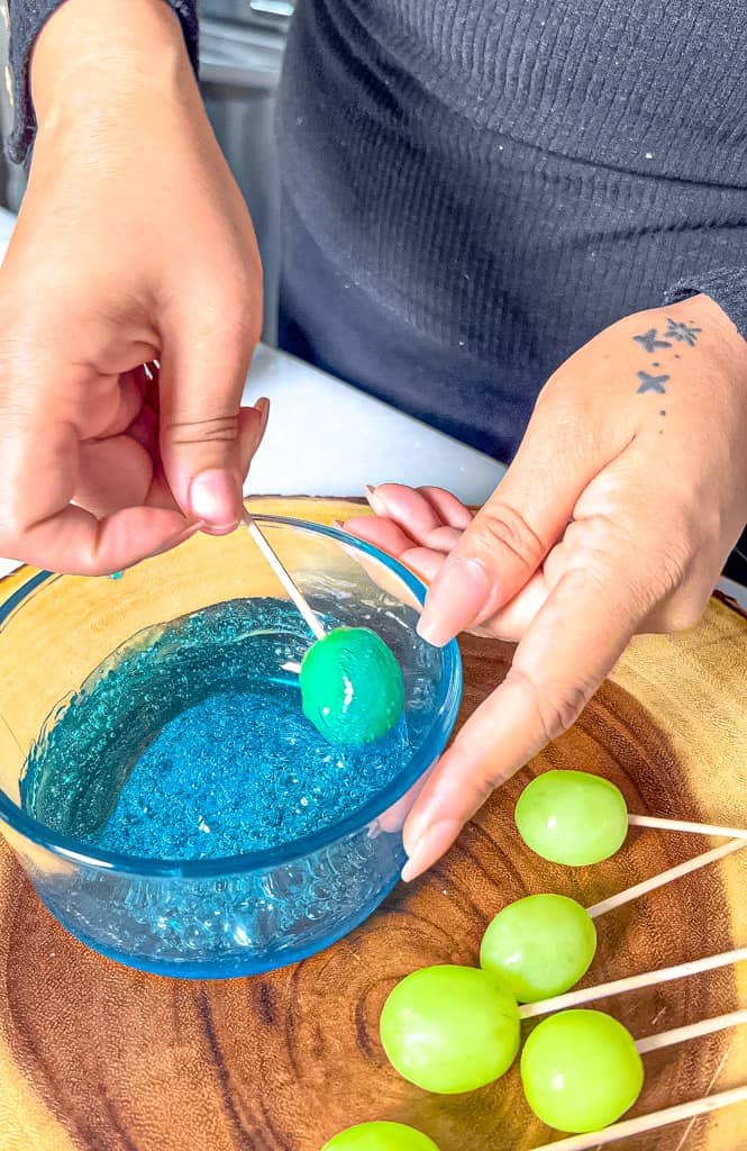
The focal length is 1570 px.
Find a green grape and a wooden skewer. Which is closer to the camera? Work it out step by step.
Green grape: pixel (451, 1027), depth ≈ 27.3 cm
Wooden skewer: pixel (665, 877), depth ≈ 30.5 cm
Compare the depths: 27.3 < 30.5
Closer: green grape
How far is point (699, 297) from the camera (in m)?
0.331
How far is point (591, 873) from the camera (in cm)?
31.2
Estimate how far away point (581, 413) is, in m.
0.309
